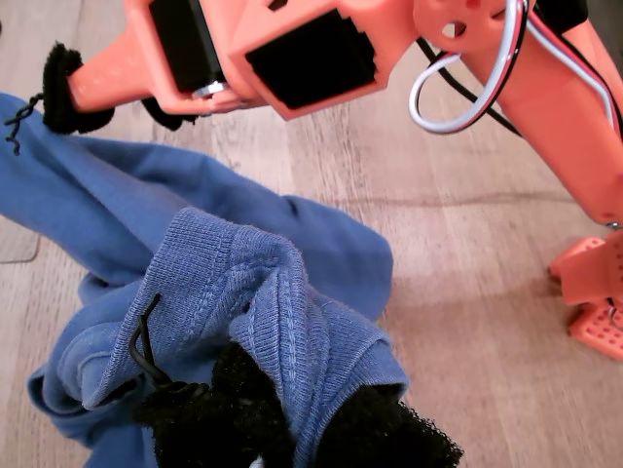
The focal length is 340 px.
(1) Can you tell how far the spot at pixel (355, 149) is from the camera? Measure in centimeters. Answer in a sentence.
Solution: The z-distance from the camera to the spot at pixel (355, 149) is 35.3 cm.
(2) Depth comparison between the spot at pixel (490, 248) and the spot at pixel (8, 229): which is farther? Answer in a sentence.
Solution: Of the spot at pixel (490, 248) and the spot at pixel (8, 229), the one with the larger depth is the spot at pixel (490, 248).
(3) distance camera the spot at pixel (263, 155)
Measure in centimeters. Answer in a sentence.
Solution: The z-distance from the camera to the spot at pixel (263, 155) is 33.5 cm.
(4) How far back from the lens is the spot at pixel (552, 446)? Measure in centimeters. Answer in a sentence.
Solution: Measured from the camera, the spot at pixel (552, 446) is 26.7 cm away.
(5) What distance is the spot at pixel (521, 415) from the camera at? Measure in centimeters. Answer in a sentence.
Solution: Measured from the camera, the spot at pixel (521, 415) is 27.3 cm away.
